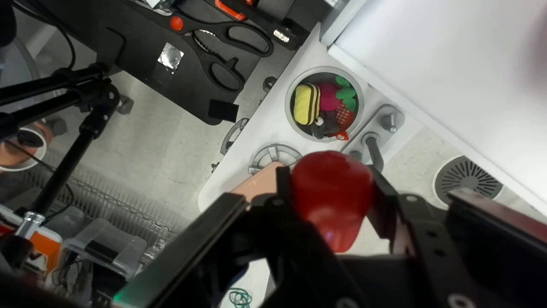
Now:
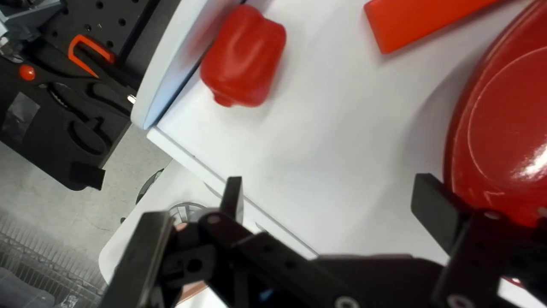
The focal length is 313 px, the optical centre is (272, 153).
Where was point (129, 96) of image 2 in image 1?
[275, 31]
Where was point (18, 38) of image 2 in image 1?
out of view
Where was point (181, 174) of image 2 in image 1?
[270, 117]
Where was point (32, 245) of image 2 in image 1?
[120, 199]
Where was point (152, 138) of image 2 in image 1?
[332, 53]
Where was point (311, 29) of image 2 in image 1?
out of view
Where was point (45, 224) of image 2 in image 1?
[129, 180]
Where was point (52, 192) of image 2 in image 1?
[133, 152]
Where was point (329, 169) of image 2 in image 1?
[485, 65]
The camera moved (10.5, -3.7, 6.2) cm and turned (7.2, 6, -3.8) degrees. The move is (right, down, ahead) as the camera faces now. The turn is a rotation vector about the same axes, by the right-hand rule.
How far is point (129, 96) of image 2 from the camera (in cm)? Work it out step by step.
In image 1: (275, 31)
Lens distortion: small
With the camera's turn undone = (275, 31) rotated by (-7.2, -6, 3.8) degrees = (249, 73)
Shift in x = 249 - 129 = 120 px
Pixels from centre = 249 - 272 = -23 px
Depth = (focal length * move right - pixels from centre * move ahead) / shift = (313 * 10.5 - (-23) * 6.2) / 120 = (3286.5 - (-142.6)) / 120 = 3429.1 / 120 = 28.6 cm
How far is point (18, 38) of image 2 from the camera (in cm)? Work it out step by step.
In image 1: out of view, so can't triangulate
Estimated depth ≈ 29.7 cm
